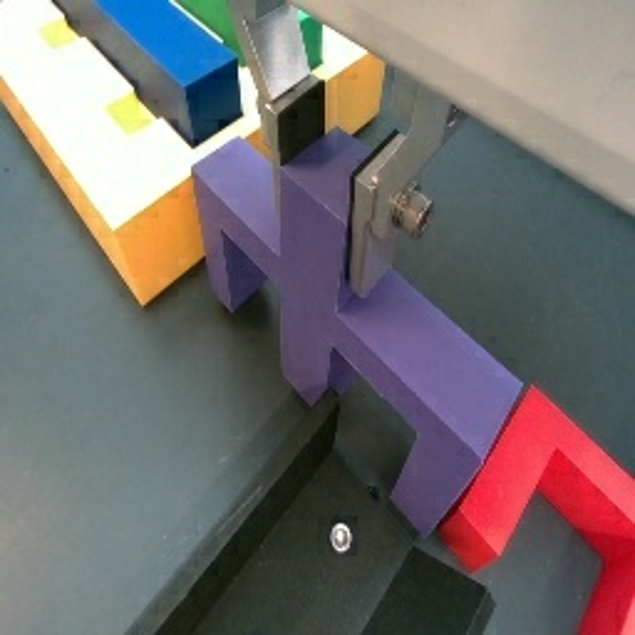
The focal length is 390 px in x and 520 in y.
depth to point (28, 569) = 17.3 cm
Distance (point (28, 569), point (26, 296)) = 12.7 cm
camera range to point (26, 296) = 24.0 cm
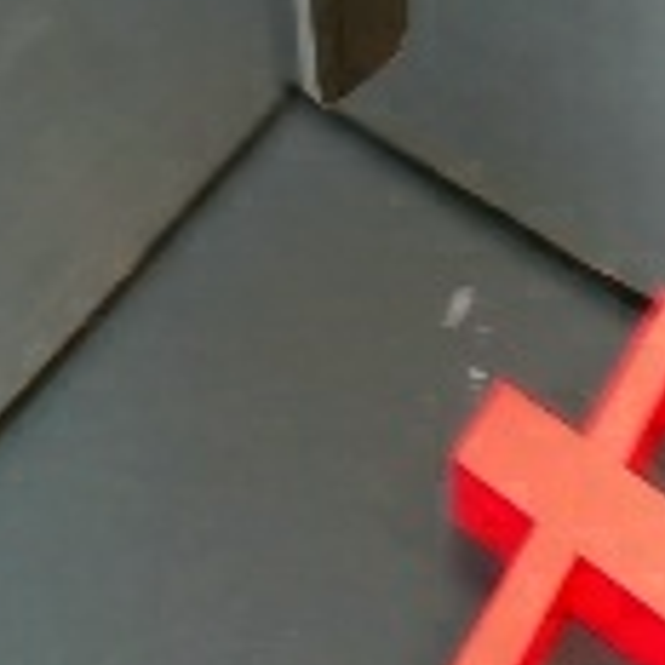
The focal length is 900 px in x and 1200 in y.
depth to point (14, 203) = 36.5 cm
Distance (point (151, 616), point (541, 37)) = 23.0 cm
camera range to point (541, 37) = 37.3 cm
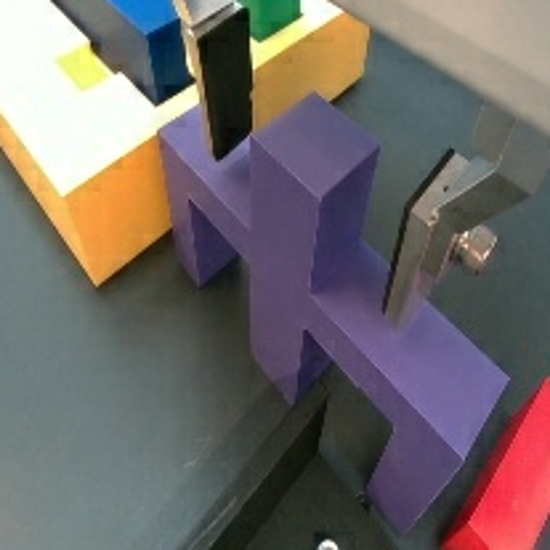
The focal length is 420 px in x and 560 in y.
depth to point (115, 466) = 18.0 cm
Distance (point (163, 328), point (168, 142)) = 7.3 cm
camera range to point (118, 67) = 23.8 cm
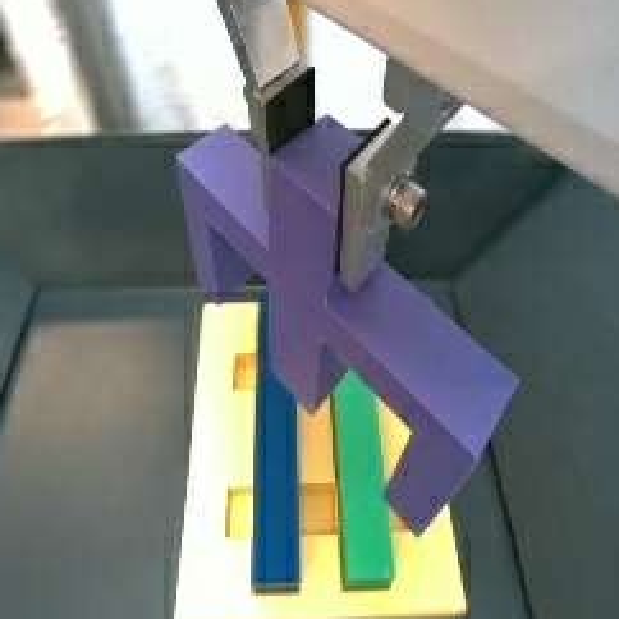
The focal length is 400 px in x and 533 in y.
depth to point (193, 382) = 45.1 cm
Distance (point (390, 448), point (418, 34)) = 33.1 cm
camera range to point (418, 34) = 7.2 cm
